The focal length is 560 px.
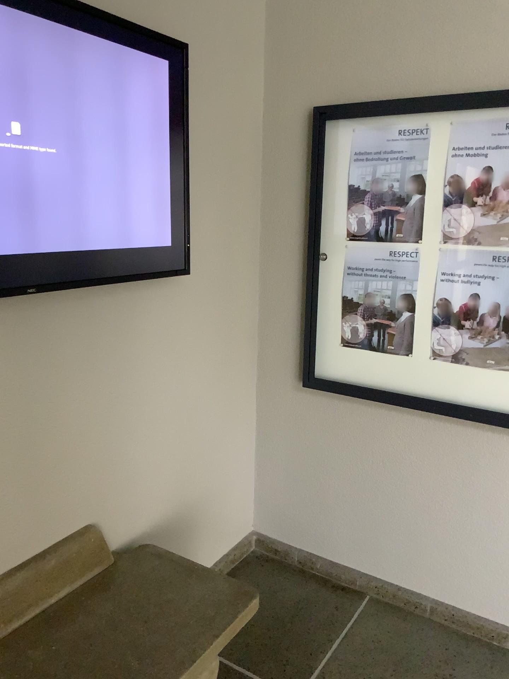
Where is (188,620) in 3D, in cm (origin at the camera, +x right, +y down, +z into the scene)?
(-18, 82, 160)

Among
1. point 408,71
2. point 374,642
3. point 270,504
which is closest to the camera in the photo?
point 408,71

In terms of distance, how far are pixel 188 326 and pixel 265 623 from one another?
1201 millimetres

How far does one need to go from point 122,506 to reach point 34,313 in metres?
0.79

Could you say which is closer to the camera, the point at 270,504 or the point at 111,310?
the point at 111,310

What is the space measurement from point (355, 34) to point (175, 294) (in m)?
1.17

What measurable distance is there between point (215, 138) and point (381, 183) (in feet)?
2.13

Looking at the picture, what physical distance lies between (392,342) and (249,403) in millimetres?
743

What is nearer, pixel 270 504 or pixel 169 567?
pixel 169 567

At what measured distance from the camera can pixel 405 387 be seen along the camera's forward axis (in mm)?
2229

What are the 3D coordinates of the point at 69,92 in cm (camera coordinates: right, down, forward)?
(-48, -62, 146)

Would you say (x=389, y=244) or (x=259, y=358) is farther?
(x=259, y=358)

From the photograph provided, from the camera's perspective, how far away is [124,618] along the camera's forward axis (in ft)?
5.26

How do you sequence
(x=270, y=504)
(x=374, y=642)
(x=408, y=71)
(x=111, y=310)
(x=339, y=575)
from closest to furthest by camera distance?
(x=111, y=310) < (x=408, y=71) < (x=374, y=642) < (x=339, y=575) < (x=270, y=504)

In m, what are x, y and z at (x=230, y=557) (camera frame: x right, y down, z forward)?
(-0.11, 1.05, 2.63)

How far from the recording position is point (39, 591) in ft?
5.37

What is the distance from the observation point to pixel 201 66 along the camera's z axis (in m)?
1.98

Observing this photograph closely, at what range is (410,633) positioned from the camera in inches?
86.0

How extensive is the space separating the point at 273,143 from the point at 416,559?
1.82m

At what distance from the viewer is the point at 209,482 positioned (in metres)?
2.41

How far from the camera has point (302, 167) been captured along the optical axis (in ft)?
7.50

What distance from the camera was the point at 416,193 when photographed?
2062mm

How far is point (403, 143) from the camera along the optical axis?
6.74 ft
